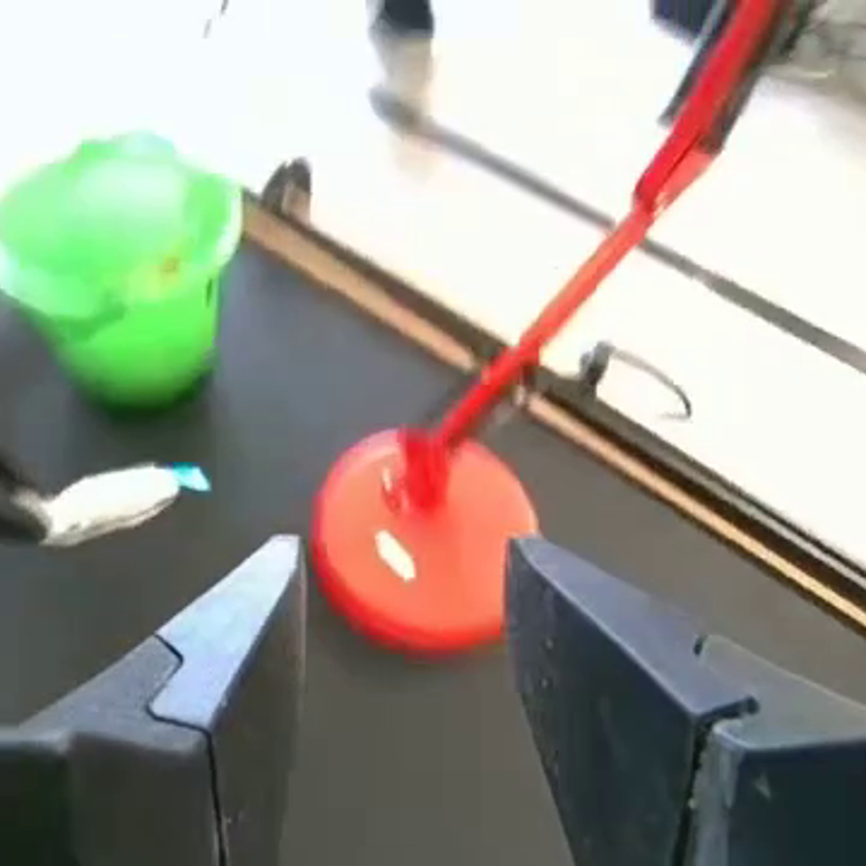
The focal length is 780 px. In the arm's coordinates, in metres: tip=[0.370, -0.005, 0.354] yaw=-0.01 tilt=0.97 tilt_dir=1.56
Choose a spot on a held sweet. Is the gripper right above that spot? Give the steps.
Held sweet: pixel (116, 501)
Where the gripper would land: below the image
Error right in the image ≈ -0.088 m
Error up in the image ≈ 0.088 m
Image right, in the arm's axes = (cos(yaw), sin(yaw)) = (cos(-0.01), sin(-0.01)) = (1.000, -0.010)
Image up, in the arm's axes = (-sin(yaw), cos(yaw)) = (0.010, 1.000)
Move = error right * image right + error up * image up = -0.088 * (1.000, -0.010) + 0.088 * (0.010, 1.000) = (-0.087, 0.089) m
Goal = tip + move = (0.370, -0.005) + (-0.087, 0.089) = (0.283, 0.084) m
Length of the move = sqrt((-0.087)^2 + 0.089^2) = 0.124 m
Lined up (within 0.02 m)? 0.124 >= 0.02, so no
